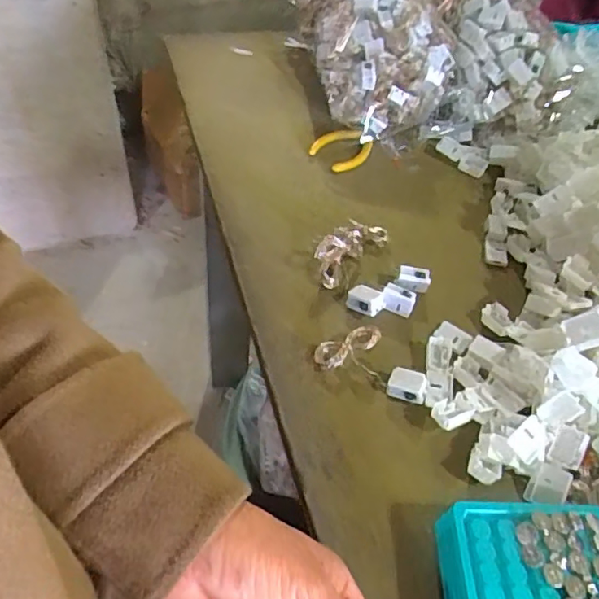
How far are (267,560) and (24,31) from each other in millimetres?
999

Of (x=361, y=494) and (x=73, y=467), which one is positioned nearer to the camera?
(x=73, y=467)

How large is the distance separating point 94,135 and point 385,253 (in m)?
0.844

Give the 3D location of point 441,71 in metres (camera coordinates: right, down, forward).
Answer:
(0.135, -0.216, 0.515)

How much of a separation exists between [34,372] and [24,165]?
1.038m

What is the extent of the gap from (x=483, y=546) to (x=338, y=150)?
374 mm

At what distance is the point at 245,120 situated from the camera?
57.0cm

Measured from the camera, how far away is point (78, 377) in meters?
0.260

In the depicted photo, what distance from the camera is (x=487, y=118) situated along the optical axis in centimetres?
55.5

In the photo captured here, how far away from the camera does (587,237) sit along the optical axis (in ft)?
1.416

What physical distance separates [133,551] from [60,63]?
98.0 cm

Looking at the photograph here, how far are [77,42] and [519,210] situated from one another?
840 millimetres

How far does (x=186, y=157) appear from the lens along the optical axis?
124.7 cm

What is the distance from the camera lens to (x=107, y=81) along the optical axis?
3.437 feet

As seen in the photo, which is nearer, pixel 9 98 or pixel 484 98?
pixel 484 98

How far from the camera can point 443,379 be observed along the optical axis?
396mm

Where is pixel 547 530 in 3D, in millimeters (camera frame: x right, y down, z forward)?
(141, 131, 309)

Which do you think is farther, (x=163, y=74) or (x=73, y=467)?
(x=163, y=74)

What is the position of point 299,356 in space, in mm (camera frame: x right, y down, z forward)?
(0, 43, 406)

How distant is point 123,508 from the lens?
0.792 ft

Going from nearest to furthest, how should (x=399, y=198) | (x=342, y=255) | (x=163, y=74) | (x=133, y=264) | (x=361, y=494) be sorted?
(x=361, y=494) < (x=342, y=255) < (x=399, y=198) < (x=163, y=74) < (x=133, y=264)

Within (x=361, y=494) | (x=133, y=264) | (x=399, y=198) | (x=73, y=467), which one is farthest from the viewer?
(x=133, y=264)

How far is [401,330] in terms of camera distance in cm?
42.8
